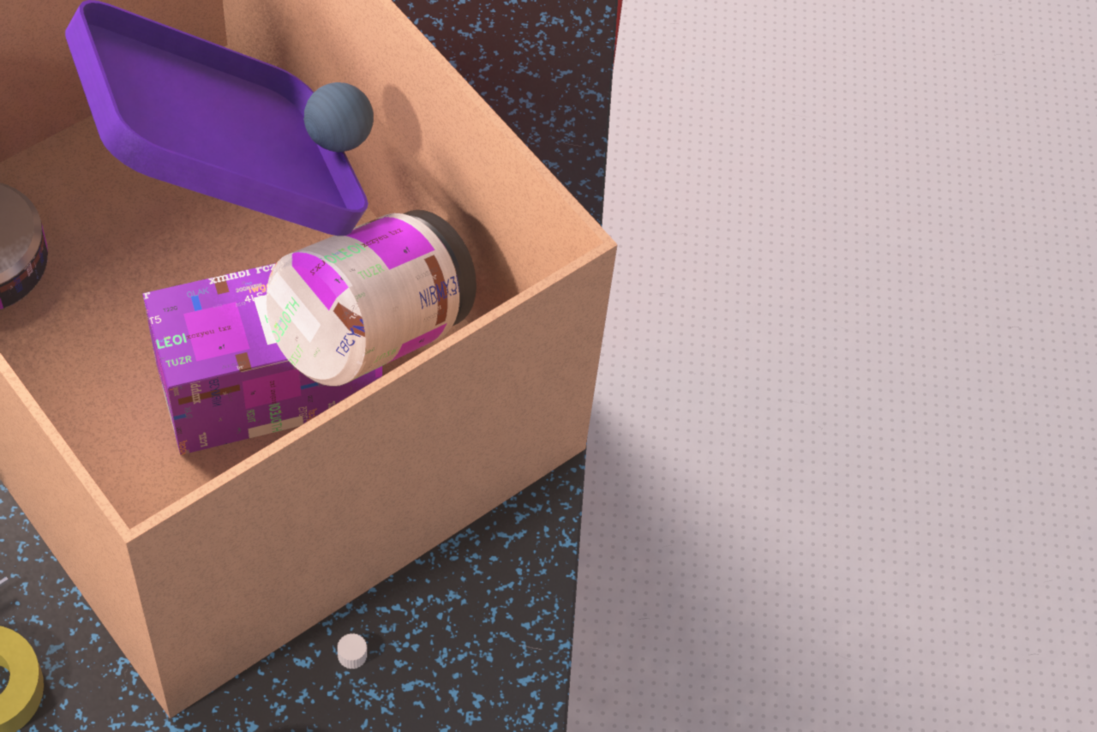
1. How much farther away does the spot at pixel (713,629) sit than the cap located at (352,651) in millimeters?
The spot at pixel (713,629) sits deeper in the scene than the cap located at (352,651), by 860 mm.
2. 2000 mm: is the ball located at (338,117) farther than that from the camera?
nope
3. Checking: how far is the jar located at (369,295) from my camera right now in millimeters?
Measured from the camera, the jar located at (369,295) is 1115 mm away.
4. From this vantage point, how far off is the tray located at (209,119) in millimeters?
Along the camera's viewing axis, the tray located at (209,119) is 1150 mm out.
5. Is it the case that the spot at pixel (274,434) lies farther from the camera than the spot at pixel (196,163)?
yep
6. Distance from camera: which is greater, the spot at pixel (899,147) or the spot at pixel (26,512)?
Between the spot at pixel (26,512) and the spot at pixel (899,147), the one that lies farther from the camera is the spot at pixel (899,147).
